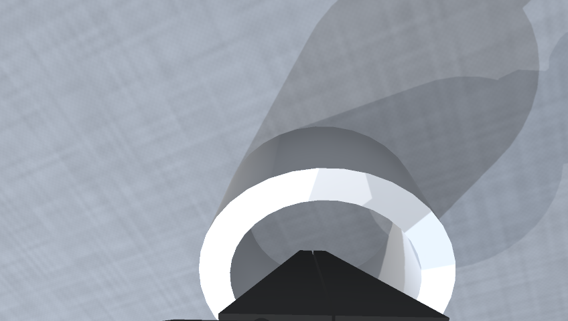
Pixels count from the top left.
I need to know which of point x=330, y=45 and point x=4, y=124 is farther from the camera. Point x=4, y=124.
At what distance from the camera does point x=188, y=31 appear? ~15.1 centimeters.
Estimate the real-world distance between point x=330, y=45 and point x=188, y=31. ~6.2 centimeters.
